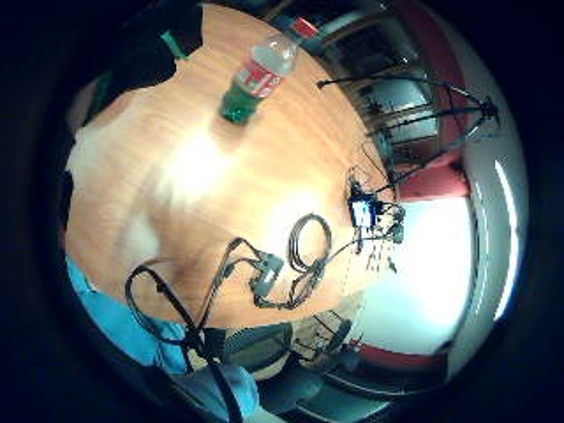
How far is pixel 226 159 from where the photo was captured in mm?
222

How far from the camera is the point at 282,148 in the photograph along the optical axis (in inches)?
11.89

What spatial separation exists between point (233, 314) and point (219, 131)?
0.359m

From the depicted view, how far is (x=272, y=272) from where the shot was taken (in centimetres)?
24.7

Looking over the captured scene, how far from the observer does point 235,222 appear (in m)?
0.228

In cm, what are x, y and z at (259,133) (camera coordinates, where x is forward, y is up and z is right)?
(27.1, 15.7, -5.8)

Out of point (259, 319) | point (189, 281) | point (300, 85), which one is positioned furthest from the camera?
point (300, 85)

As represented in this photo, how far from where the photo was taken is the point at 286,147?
0.312 m

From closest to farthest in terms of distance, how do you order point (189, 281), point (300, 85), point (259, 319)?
point (189, 281) < point (259, 319) < point (300, 85)

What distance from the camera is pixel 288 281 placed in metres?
0.290

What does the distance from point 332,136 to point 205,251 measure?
1.692 ft

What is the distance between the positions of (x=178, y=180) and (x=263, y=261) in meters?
0.209

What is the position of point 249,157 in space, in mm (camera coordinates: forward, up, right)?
(253, 92, -74)

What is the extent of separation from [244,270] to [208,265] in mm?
69

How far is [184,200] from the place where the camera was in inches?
6.87

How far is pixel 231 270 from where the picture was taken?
20.4cm

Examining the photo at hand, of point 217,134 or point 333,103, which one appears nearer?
point 217,134

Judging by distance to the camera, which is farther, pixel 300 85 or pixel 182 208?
pixel 300 85

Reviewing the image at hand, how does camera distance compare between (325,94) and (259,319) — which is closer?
(259,319)

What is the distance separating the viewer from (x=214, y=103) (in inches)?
7.97

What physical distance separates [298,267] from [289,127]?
0.363m

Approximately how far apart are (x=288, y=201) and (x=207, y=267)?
0.676 ft

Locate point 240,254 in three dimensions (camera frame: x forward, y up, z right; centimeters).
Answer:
(22.8, -9.4, -8.4)
